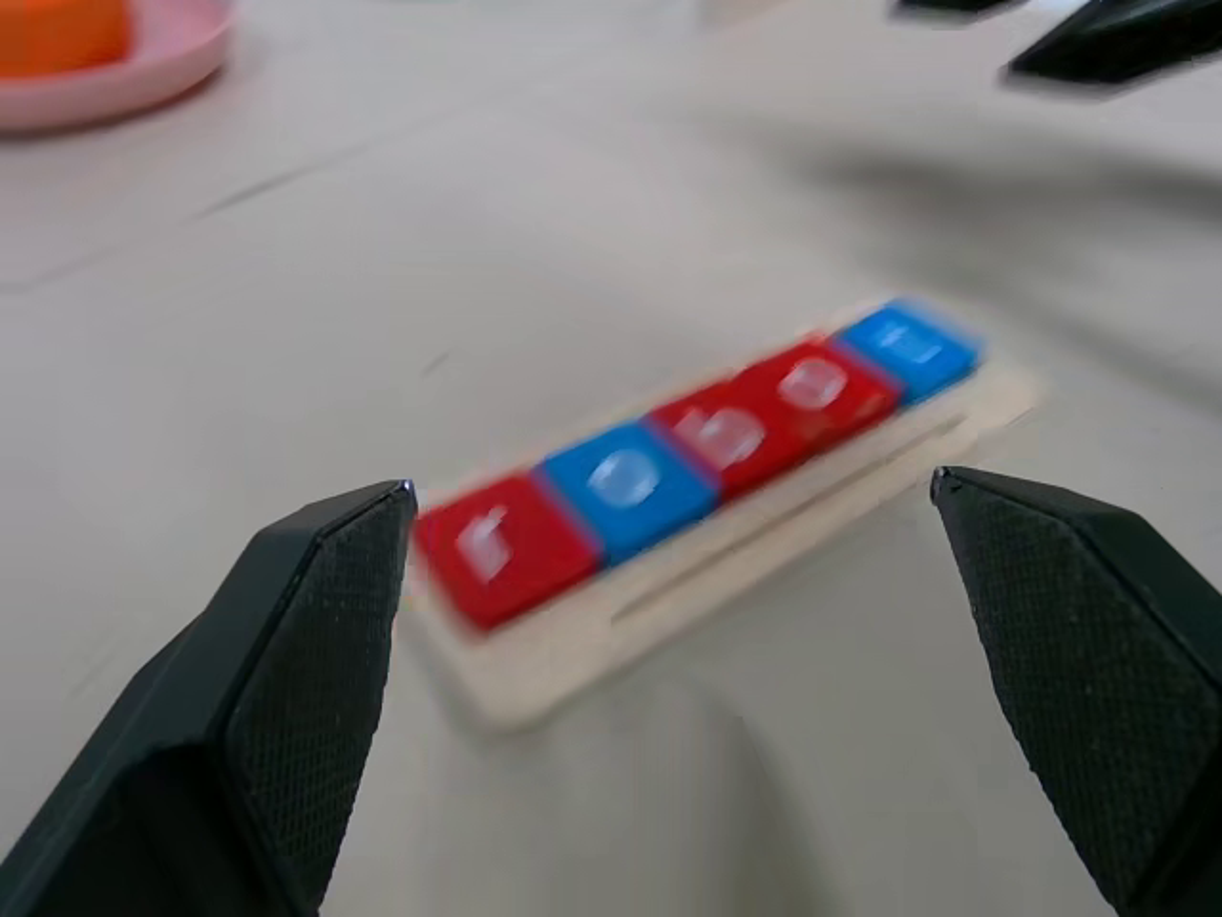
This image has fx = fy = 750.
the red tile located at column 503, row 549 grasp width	3 cm
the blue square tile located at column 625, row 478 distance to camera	17 cm
